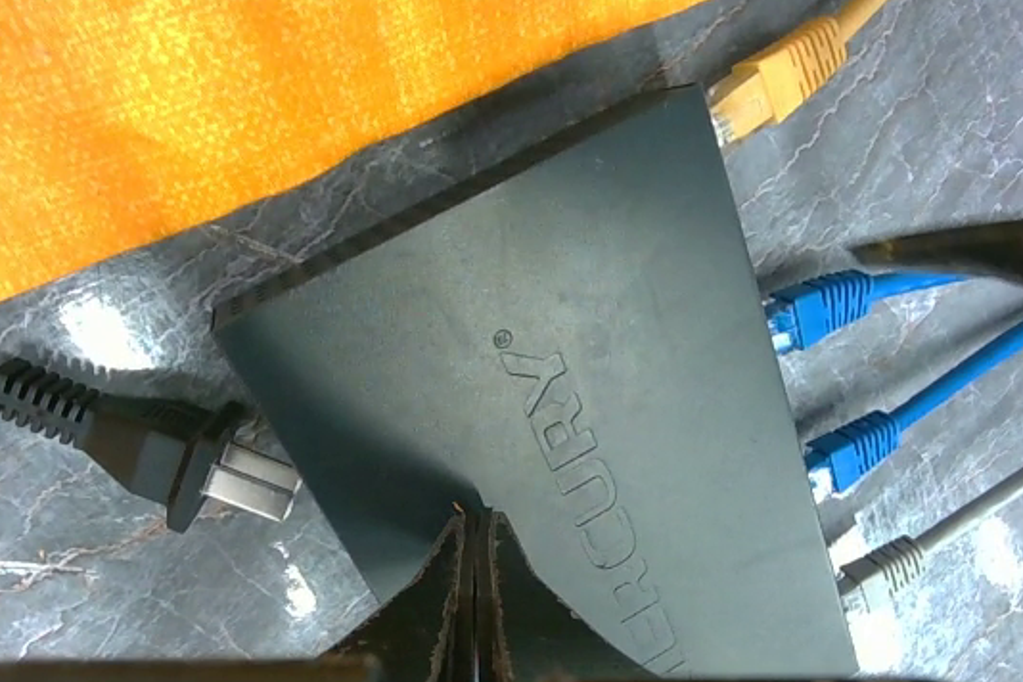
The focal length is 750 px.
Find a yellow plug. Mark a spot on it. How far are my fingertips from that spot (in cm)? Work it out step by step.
Where the fingertips would meet: at (475, 532), depth: about 14.9 cm
Yellow plug: at (776, 81), depth: about 15.1 cm
Forward = object depth - fingertip depth = 15.1 - 14.9 = 0.2 cm
Right of the fingertips: about 6.1 cm
Down from the fingertips: about -9.1 cm
Straight-line distance = sqrt(forward^2 + right^2 + down^2) = sqrt(0.2^2 + 6.1^2 + (-9.1)^2) = 11.0 cm
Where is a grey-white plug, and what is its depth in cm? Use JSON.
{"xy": [886, 566], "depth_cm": 20.5}
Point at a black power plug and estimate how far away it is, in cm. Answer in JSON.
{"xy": [148, 454], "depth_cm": 13.0}
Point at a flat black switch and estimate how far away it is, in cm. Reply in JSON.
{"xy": [569, 378], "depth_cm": 14.9}
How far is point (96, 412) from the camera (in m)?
0.132
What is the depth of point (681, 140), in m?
0.140
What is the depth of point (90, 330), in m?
0.141
